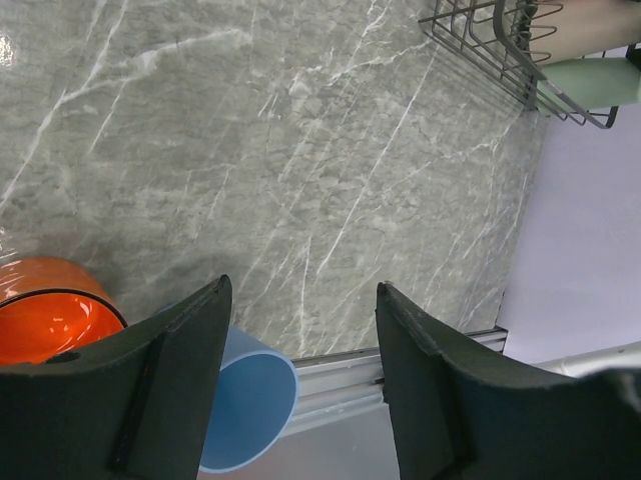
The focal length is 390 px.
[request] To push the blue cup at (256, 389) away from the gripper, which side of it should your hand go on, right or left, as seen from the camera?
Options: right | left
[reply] right
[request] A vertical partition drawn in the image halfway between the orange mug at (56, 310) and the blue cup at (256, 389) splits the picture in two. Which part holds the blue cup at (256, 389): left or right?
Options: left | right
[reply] right
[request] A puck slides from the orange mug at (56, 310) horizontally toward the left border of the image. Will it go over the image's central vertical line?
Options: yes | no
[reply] no
